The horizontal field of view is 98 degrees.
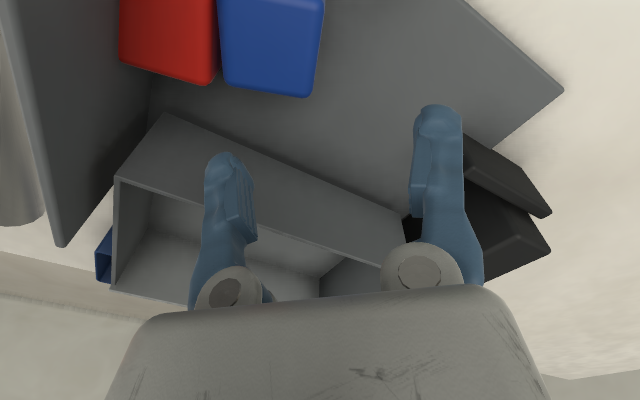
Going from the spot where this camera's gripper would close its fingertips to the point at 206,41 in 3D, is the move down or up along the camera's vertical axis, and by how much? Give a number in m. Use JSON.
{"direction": "up", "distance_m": 0.060}

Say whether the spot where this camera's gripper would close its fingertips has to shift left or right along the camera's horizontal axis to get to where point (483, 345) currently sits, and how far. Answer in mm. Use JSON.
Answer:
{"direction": "right", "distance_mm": 20}

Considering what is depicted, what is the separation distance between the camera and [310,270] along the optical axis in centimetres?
38.8

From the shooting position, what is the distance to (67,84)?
0.383 ft

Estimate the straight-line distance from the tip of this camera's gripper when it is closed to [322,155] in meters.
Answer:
0.138

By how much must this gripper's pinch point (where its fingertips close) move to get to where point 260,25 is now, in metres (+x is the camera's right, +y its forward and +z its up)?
(-0.031, 0.014, 0.063)

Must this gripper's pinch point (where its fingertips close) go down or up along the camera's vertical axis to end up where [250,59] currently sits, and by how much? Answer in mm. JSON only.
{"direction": "up", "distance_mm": 53}

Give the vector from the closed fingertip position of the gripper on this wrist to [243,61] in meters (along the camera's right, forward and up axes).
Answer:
(-0.043, 0.027, 0.052)

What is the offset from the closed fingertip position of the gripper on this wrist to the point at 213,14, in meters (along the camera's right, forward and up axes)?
(-0.055, 0.016, 0.070)

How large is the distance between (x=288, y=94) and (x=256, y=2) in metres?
0.046

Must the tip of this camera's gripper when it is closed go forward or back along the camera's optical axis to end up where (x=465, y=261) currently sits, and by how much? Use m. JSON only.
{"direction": "back", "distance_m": 0.056}

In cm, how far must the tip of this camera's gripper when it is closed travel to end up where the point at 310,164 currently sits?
14.6

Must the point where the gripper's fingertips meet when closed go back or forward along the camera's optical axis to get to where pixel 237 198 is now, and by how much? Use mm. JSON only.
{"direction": "back", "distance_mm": 19}

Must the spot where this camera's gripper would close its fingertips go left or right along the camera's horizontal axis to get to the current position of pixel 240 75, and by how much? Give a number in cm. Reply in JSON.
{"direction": "left", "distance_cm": 4.6}

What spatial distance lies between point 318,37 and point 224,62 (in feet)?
0.171

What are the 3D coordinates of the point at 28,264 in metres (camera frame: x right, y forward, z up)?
(-2.199, 2.090, -0.486)

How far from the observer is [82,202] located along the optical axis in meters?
0.175

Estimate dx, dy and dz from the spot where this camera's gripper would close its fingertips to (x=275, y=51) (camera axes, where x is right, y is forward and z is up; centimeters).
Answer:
(-2.6, 2.3, 5.5)

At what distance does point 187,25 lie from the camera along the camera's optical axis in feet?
0.446
